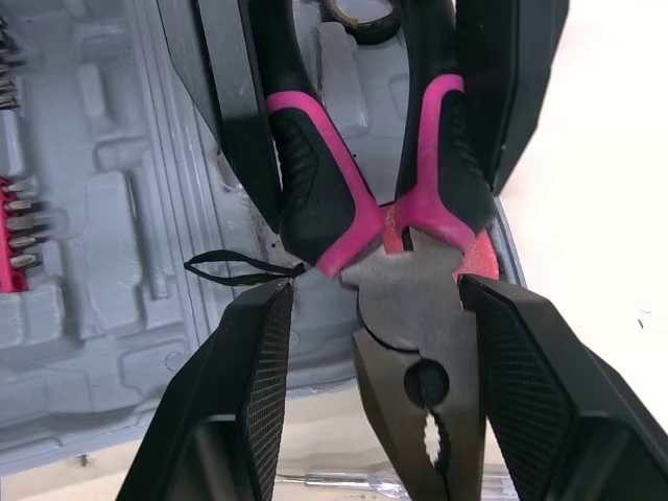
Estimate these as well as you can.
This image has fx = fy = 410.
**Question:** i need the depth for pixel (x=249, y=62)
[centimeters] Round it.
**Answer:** Approx. 8 cm.

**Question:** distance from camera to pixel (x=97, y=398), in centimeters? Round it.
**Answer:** Approx. 16 cm.

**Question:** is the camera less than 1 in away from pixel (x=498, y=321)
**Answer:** No.

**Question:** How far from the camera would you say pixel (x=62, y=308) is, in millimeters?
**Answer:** Approx. 160 mm.

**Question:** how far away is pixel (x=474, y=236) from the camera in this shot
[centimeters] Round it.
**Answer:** Approx. 9 cm.

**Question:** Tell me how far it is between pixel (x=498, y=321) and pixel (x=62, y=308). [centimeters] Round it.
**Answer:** Approx. 16 cm.

